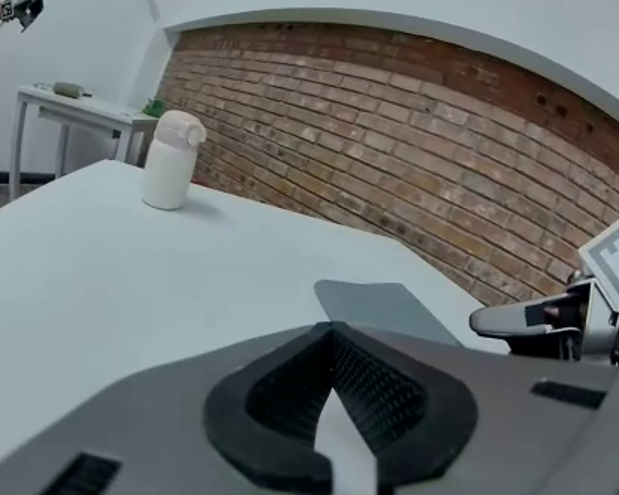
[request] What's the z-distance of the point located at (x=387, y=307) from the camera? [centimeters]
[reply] Approx. 29.7 cm
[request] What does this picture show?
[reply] A wrist or hand-held gripper camera looks over a white table with a white bottle and a flat grey item on it, with another gripper at the right and a brick wall and a small side table behind.
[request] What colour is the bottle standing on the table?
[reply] White
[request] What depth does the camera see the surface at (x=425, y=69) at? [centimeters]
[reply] Approx. 55.3 cm
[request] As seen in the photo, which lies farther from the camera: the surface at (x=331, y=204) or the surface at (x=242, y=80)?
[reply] The surface at (x=242, y=80)
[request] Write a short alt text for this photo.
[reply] A gripper's view across a table with a bottle on it, in a room with a brick wall.
